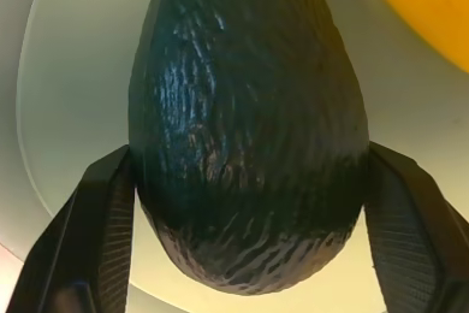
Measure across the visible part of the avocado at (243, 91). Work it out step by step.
True span ≈ 5.2 cm
Edges: (129, 115), (353, 70)
Span in the image = √((353 - 129)² + (115 - 70)²) = 228 px
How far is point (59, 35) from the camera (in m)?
0.140
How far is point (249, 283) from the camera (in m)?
0.111
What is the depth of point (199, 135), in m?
0.098
